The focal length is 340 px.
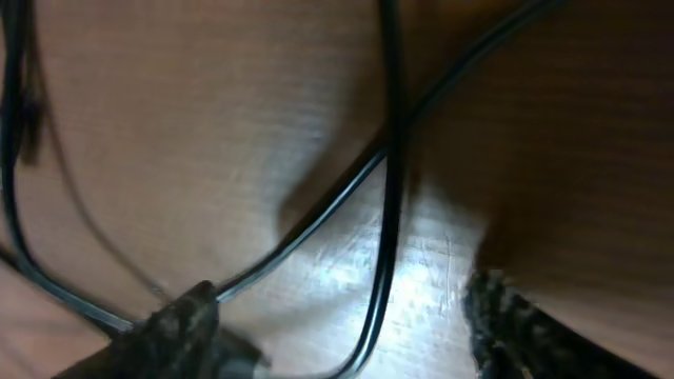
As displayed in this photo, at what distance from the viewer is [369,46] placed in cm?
8.9

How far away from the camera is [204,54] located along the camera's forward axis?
105 millimetres

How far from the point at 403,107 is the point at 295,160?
0.120 ft

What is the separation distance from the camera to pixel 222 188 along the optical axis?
0.118m

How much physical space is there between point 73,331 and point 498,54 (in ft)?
0.758

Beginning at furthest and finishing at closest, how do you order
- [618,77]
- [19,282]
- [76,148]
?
[19,282] > [76,148] > [618,77]

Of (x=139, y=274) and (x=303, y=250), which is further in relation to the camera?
(x=139, y=274)

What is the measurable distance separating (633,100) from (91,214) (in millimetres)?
187

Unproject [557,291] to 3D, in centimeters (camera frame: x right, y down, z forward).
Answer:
(6.1, 2.8, 9.2)

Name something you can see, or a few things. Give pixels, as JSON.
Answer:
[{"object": "black cable", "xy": [392, 200]}]

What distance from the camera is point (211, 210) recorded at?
0.123 m

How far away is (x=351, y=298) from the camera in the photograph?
4.52 inches

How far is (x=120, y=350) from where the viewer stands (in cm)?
6.0

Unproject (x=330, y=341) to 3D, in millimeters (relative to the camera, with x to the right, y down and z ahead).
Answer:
(-1, 56, 124)

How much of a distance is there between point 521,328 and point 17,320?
260 mm

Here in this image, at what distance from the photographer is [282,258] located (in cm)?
11.9

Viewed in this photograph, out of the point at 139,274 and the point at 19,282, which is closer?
the point at 139,274

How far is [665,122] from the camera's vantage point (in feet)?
0.241
